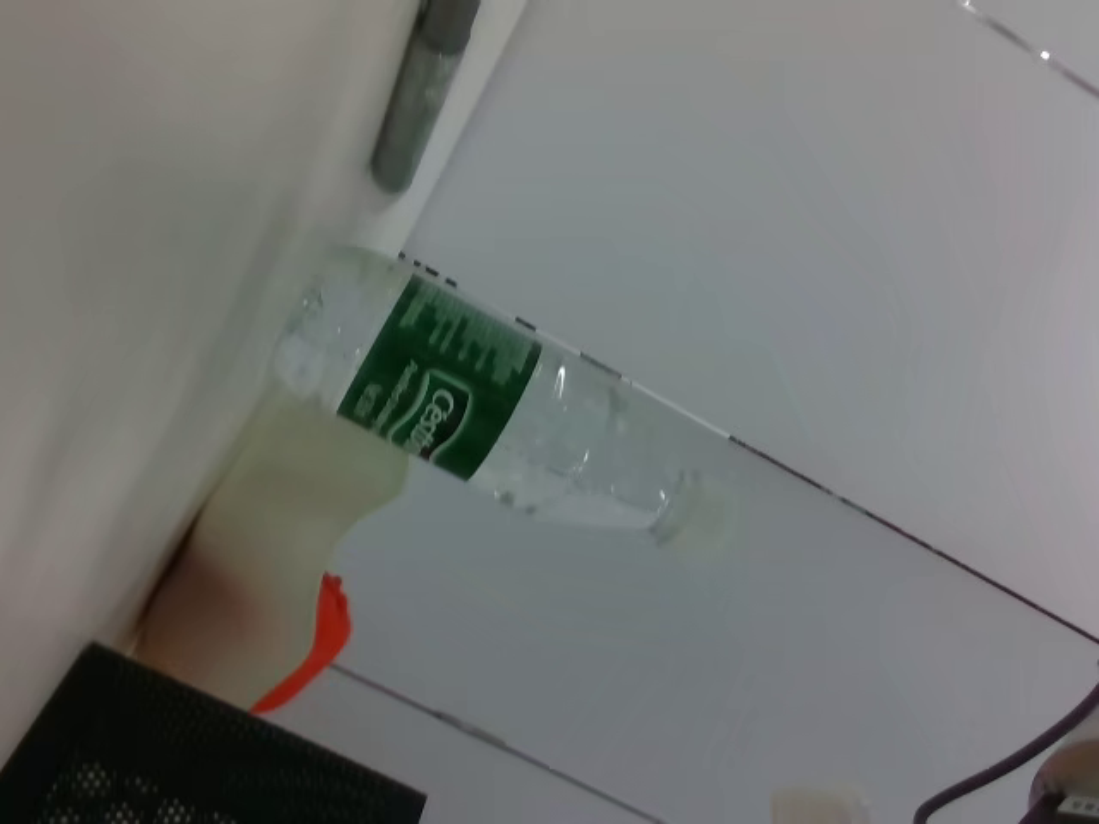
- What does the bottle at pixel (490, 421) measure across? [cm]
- About 5.9 cm.
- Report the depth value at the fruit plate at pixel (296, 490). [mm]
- About 384 mm.
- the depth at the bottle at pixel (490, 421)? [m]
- Looks like 0.357 m.
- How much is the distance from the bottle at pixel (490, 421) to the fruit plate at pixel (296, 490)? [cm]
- The distance is about 8.2 cm.
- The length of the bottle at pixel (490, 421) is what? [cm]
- close to 16.9 cm
